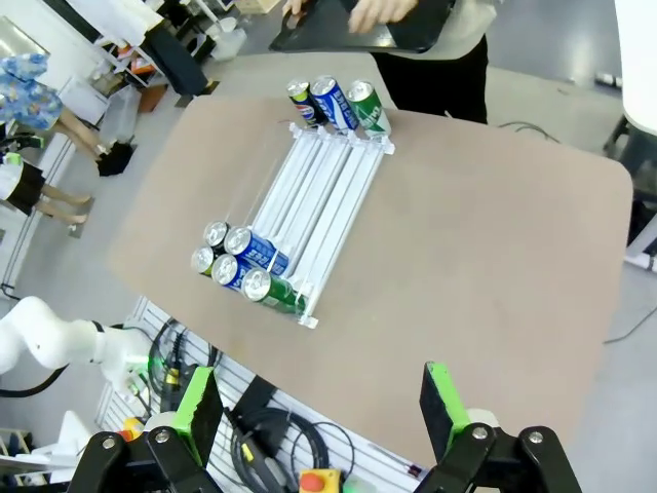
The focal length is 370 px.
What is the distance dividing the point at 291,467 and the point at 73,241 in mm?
3044

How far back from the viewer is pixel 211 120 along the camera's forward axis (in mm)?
976

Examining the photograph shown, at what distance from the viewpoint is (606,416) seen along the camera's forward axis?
3.395ft

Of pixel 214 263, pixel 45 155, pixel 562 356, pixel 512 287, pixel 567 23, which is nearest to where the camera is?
pixel 562 356

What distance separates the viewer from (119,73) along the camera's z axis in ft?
10.293

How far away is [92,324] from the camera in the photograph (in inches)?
32.83

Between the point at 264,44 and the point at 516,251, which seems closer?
the point at 516,251

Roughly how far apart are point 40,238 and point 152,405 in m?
3.525

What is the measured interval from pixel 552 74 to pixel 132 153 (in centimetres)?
305.5

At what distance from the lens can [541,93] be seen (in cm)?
155.3

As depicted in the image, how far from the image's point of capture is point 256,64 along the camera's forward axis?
248.5cm

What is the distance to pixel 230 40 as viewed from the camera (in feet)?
8.509

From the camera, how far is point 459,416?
0.103 metres

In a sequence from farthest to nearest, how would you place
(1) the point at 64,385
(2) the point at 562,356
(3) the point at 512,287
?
(1) the point at 64,385
(3) the point at 512,287
(2) the point at 562,356

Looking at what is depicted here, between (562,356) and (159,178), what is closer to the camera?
(562,356)

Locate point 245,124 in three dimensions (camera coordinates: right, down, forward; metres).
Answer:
(-0.217, -0.334, 0.905)

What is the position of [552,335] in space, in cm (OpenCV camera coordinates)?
(33.7, 12.1, 48.9)

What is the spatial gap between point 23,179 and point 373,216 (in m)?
2.753

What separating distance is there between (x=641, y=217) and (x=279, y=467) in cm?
152.5

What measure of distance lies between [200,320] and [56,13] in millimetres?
3949

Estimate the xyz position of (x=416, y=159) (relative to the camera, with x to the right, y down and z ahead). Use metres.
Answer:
(0.162, -0.180, 0.676)

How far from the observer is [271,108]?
888 mm

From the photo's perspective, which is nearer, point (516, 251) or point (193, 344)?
point (516, 251)
